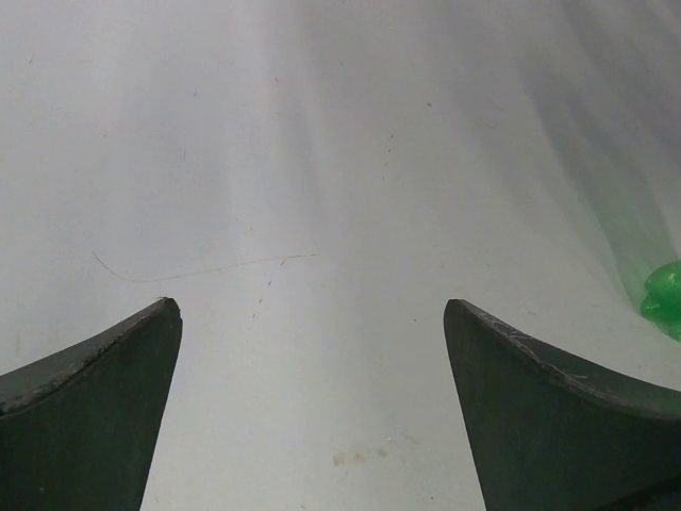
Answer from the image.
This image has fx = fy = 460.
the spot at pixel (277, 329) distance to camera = 320 millimetres
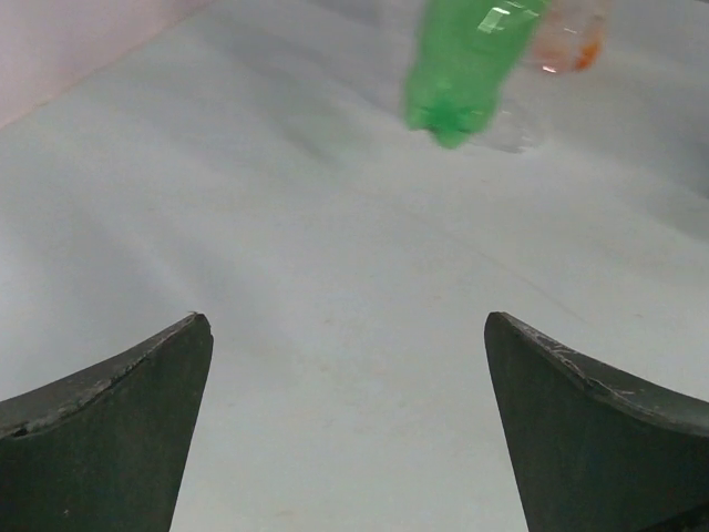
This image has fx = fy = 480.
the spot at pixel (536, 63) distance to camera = 498 millimetres
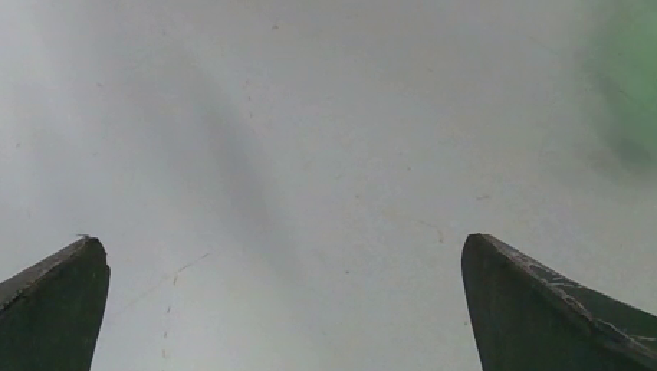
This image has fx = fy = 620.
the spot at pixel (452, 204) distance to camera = 377 millimetres
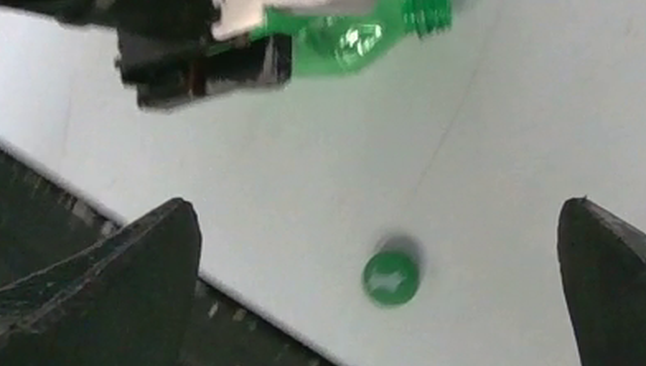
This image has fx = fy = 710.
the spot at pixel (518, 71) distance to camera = 366 millimetres
